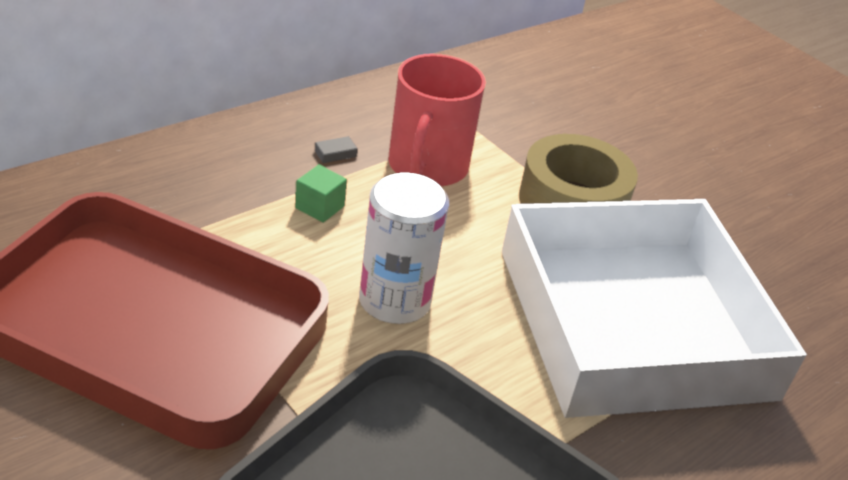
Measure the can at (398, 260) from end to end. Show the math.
Real size ≈ 13.2 cm
Edge pixels: (388, 322), (413, 174)
Size in pixels = √((413 - 388)² + (322 - 174)²) = 150 px
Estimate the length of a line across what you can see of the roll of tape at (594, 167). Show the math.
Real size ≈ 11.8 cm
Edge pixels: (524, 169), (634, 166)
Size in pixels = √((634 - 524)² + (169 - 166)²) = 110 px
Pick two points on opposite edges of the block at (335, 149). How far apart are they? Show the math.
Real size ≈ 4.3 cm
Edge pixels: (316, 153), (355, 146)
Size in pixels = √((355 - 316)² + (153 - 146)²) = 40 px
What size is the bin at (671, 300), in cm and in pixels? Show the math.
Real size ≈ 21.3 cm
Edge pixels: (525, 312), (766, 293)
Size in pixels = √((766 - 525)² + (312 - 293)²) = 242 px
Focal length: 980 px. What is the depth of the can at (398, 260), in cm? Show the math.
Distance = focal length · real size / size in pixels = 980 · 13.2 / 150 = 86.2 cm
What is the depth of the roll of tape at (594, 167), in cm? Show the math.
Distance = focal length · real size / size in pixels = 980 · 11.8 / 110 = 105.1 cm
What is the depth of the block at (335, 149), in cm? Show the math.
Distance = focal length · real size / size in pixels = 980 · 4.3 / 40 = 105.3 cm
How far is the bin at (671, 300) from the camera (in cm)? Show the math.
Distance = focal length · real size / size in pixels = 980 · 21.3 / 242 = 86.3 cm
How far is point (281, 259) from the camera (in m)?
0.913
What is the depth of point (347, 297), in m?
0.885
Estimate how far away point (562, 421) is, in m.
0.804
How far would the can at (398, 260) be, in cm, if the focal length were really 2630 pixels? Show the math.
Distance = focal length · real size / size in pixels = 2630 · 13.2 / 150 = 231.4 cm
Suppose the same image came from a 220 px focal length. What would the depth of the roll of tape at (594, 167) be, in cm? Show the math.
Distance = focal length · real size / size in pixels = 220 · 11.8 / 110 = 23.6 cm
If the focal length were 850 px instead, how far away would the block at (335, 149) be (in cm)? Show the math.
Distance = focal length · real size / size in pixels = 850 · 4.3 / 40 = 91.4 cm
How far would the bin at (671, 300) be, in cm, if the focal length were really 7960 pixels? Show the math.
Distance = focal length · real size / size in pixels = 7960 · 21.3 / 242 = 700.6 cm
